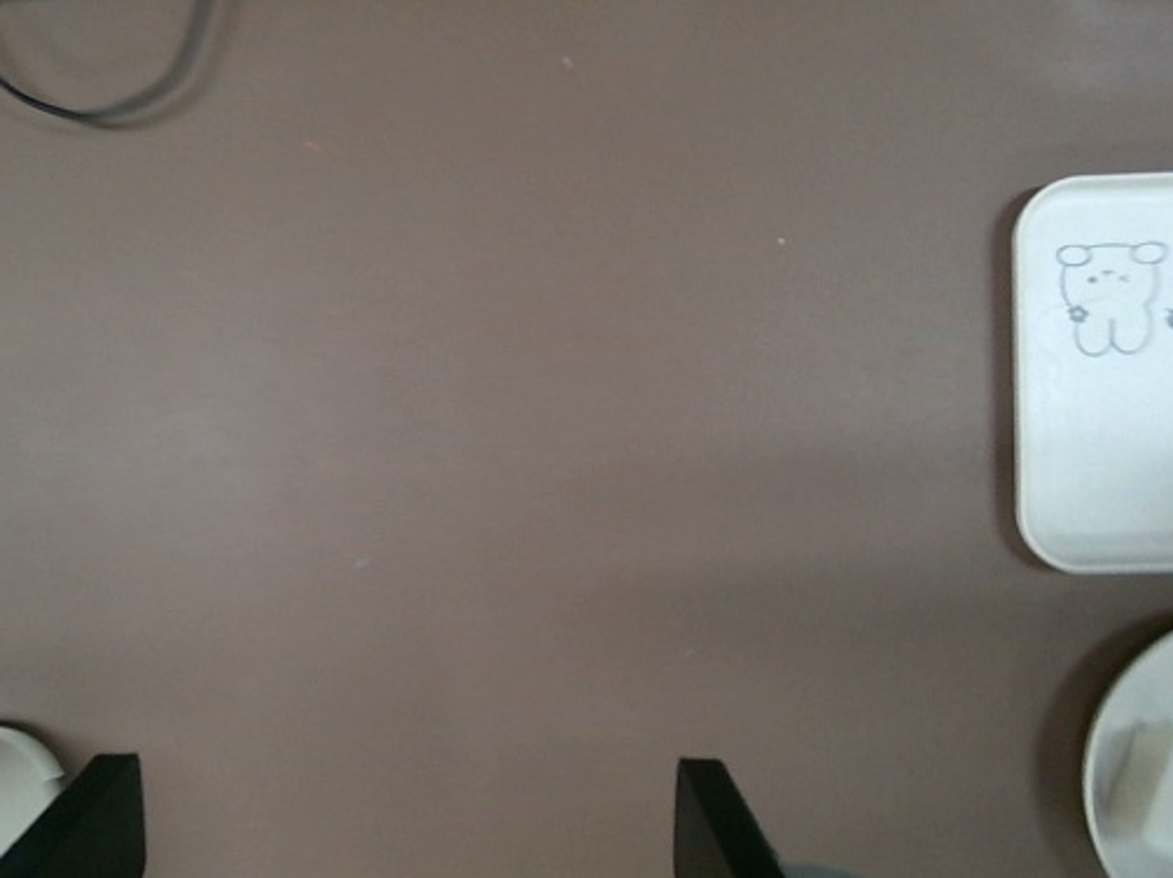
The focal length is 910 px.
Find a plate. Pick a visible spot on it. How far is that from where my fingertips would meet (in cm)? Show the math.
Where the fingertips would meet: pixel (408, 812), depth ≈ 16.4 cm
Plate: pixel (1108, 248), depth ≈ 50.3 cm
Forward = object depth − fingertip depth = 50.3 − 16.4 = 33.9 cm
Right of the fingertips ≈ 37.1 cm
Down from the fingertips ≈ -18.6 cm
Straight-line distance = √(forward² + right² + down²) = √(33.9² + 37.1² + (-18.6)²) = 53.6 cm
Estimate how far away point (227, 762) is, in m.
0.536
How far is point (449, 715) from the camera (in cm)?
53.0
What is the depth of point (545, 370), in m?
0.523
